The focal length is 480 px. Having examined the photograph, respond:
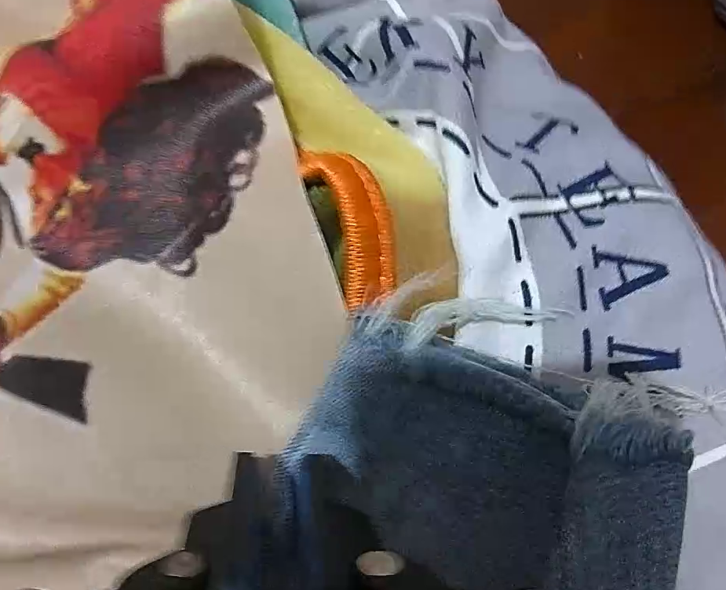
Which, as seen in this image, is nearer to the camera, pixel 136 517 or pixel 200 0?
pixel 136 517

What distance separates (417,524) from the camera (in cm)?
11.5

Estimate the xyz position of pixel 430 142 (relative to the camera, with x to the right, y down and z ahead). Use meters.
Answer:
(0.024, -0.050, 0.155)

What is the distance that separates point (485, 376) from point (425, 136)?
3.12 inches

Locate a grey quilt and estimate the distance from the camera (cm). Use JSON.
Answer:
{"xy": [640, 226], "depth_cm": 15.5}

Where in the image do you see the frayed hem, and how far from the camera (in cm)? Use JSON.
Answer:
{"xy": [443, 312], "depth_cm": 13.7}

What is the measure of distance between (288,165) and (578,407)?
0.374 feet

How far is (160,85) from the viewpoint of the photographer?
15.4 cm

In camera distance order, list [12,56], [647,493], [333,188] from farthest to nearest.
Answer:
[12,56], [333,188], [647,493]

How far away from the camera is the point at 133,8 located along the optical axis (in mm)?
154

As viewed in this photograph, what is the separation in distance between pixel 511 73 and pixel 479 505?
0.544 feet

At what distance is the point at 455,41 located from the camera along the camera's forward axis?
0.600 ft

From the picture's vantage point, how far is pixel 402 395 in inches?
5.07

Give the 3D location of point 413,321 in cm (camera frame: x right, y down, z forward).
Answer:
(1.4, 0.7, 13.7)

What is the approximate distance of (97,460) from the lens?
116 millimetres

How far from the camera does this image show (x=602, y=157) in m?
0.168

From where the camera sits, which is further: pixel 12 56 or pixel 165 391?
pixel 12 56

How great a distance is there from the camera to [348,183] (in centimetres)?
14.3

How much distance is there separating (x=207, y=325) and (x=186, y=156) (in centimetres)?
6.5
